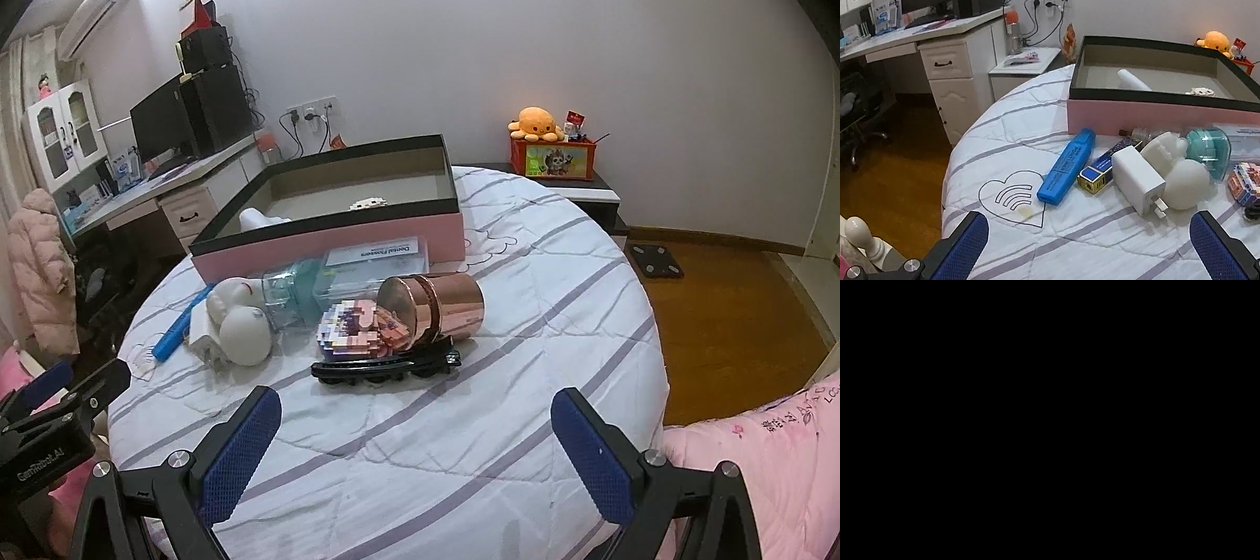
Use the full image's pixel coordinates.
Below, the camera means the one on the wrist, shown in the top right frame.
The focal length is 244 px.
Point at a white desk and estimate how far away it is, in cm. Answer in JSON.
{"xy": [934, 48], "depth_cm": 92.2}
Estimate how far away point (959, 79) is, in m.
1.02
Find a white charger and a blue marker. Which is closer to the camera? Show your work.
White charger: at (1138, 179), depth ~ 18.6 cm
Blue marker: at (1068, 166), depth ~ 22.5 cm
Comparison: 18.6 < 22.5
Closer: white charger
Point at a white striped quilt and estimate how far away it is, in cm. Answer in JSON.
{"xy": [1092, 277], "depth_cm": 15.3}
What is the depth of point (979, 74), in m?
1.07
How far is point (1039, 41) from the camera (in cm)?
139.0
